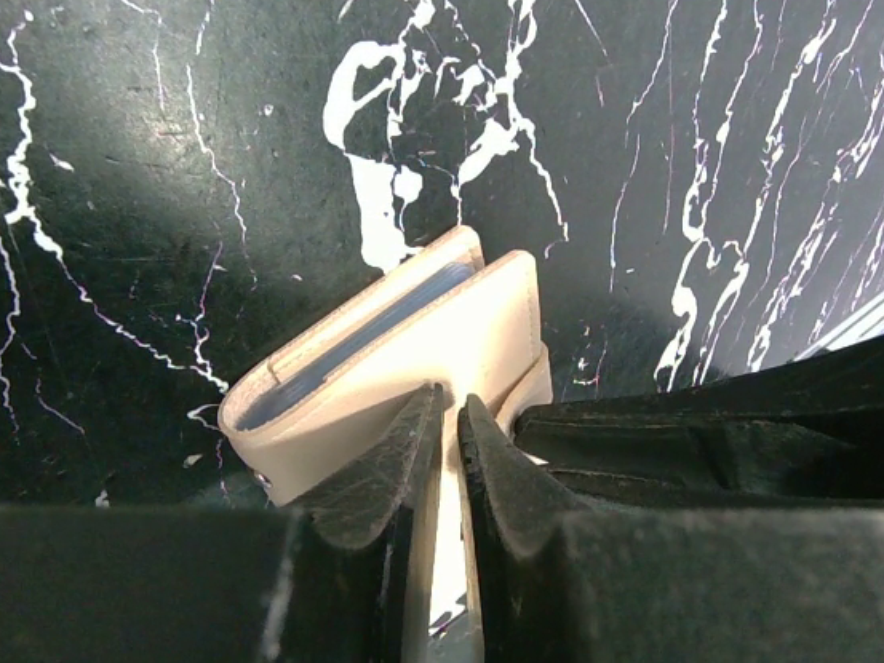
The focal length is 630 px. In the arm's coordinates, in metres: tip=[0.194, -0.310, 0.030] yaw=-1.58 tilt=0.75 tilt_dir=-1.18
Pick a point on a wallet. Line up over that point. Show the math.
Wallet: pixel (449, 320)
Spot straight below the gripper: (443, 403)
Error right in the image ≈ 0.003 m
Error up in the image ≈ 0.023 m
Image right, in the arm's axes = (cos(yaw), sin(yaw)) = (cos(-1.58), sin(-1.58)) = (-0.009, -1.000)
Image up, in the arm's axes = (-sin(yaw), cos(yaw)) = (1.000, -0.009)
Move = error right * image right + error up * image up = 0.003 * (-0.009, -1.000) + 0.023 * (1.000, -0.009) = (0.023, -0.003) m
Goal = tip + move = (0.194, -0.310) + (0.023, -0.003) = (0.217, -0.313) m
Distance to move = sqrt(0.023^2 + (-0.003)^2) = 0.023 m
Lined up already (within 0.02 m)? 0.023 >= 0.02, so no
